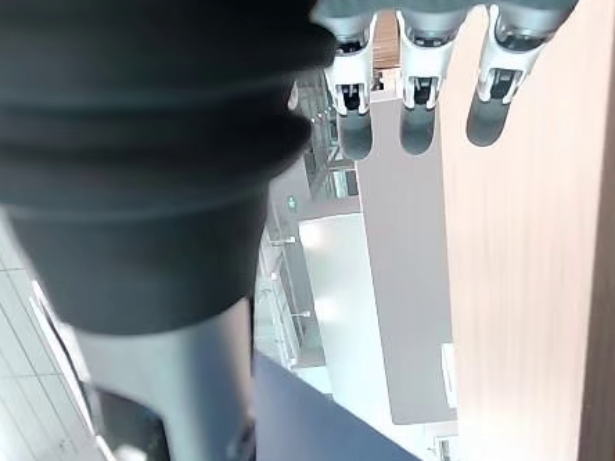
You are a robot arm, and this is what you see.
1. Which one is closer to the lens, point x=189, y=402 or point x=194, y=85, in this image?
Point x=194, y=85.
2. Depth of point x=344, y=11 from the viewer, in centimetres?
8.9 centimeters.
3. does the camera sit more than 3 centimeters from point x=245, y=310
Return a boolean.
True
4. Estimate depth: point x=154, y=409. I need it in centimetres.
7.3 centimeters.
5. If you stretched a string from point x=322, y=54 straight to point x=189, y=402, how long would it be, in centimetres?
5.9 centimeters.
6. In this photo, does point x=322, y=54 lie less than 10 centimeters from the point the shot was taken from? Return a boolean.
True
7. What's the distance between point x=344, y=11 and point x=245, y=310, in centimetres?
6.0 centimeters.
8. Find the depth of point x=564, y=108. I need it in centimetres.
14.9 centimeters.
